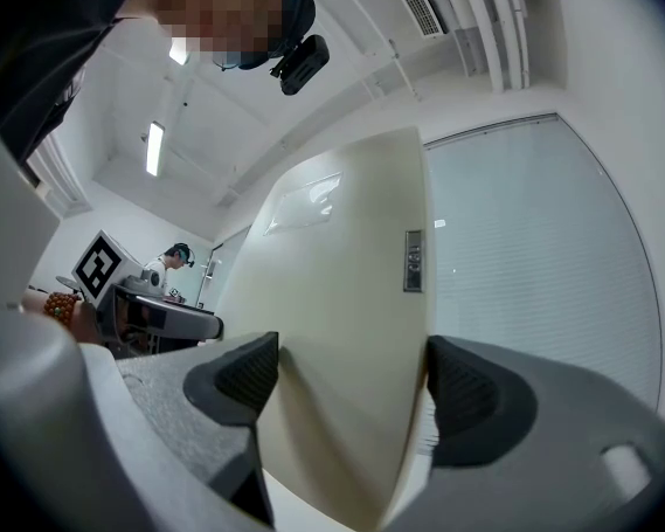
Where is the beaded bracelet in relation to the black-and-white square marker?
The beaded bracelet is just below and to the left of the marker.
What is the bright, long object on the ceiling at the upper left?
a ceiling light
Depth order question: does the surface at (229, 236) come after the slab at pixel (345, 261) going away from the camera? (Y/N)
Y.
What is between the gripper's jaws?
a cream-coloured panel-like object
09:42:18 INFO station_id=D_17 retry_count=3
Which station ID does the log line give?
D_17
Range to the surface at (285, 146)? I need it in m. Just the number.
2.07
